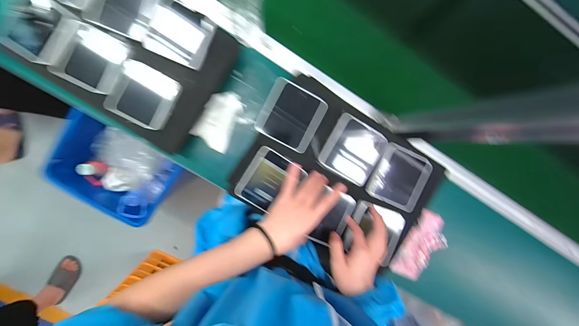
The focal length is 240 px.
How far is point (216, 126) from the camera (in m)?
0.516
